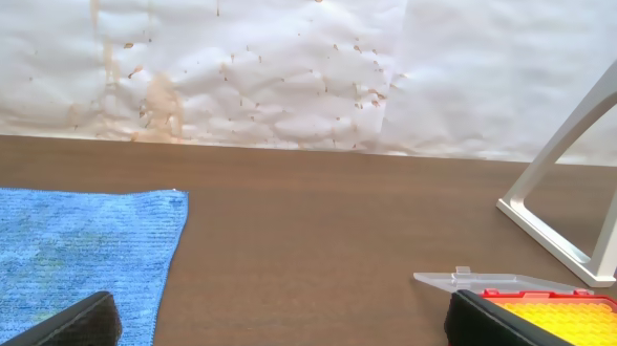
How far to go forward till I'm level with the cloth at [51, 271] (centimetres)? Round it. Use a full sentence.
In the pointing direction, the distance still to close between the jaws and the cloth at [51, 271] is 16 cm.
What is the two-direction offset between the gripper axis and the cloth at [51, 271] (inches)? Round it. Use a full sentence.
The sideways and vertical offset from the gripper's axis to the cloth at [51, 271] is 9 in left and 5 in down.
